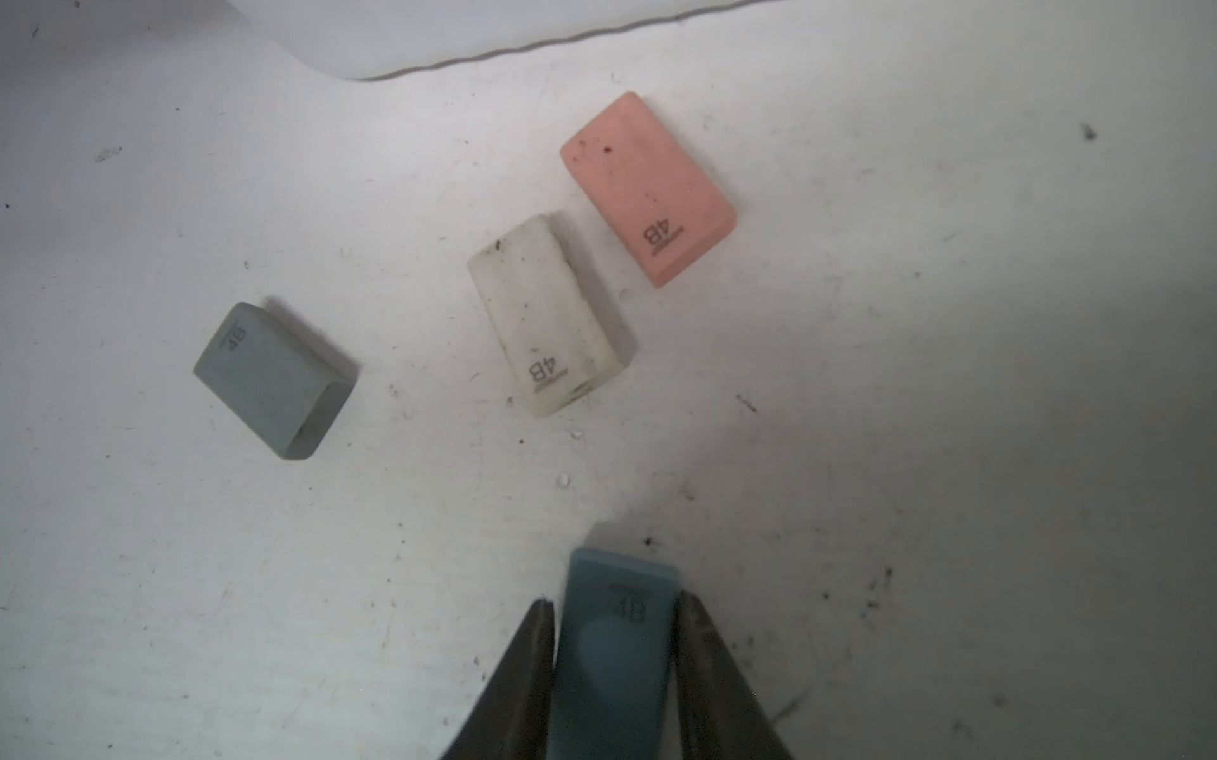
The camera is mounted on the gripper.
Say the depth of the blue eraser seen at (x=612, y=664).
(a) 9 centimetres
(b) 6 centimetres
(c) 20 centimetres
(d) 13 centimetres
a
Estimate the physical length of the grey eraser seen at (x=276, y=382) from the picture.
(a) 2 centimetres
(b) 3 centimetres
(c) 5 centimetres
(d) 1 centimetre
c
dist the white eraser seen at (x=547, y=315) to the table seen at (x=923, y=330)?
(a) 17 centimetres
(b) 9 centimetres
b
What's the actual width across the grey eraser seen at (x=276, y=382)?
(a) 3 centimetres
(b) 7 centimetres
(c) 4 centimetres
a
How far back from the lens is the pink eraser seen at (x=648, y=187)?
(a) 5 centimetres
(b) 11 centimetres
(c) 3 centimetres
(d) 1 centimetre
b
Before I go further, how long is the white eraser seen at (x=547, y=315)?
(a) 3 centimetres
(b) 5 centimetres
b
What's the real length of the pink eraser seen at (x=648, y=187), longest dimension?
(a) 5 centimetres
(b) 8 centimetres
a
